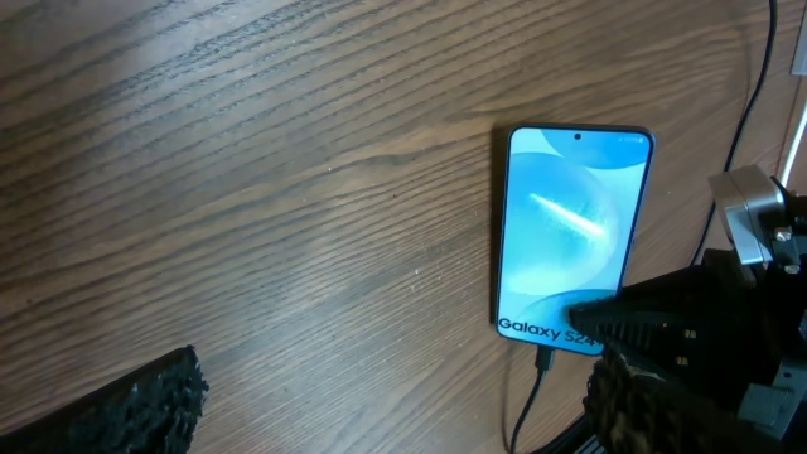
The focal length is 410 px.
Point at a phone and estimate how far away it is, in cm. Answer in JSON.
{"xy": [578, 165], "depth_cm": 23.0}
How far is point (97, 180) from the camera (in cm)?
15.3
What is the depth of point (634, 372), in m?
0.08
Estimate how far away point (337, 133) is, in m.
0.20
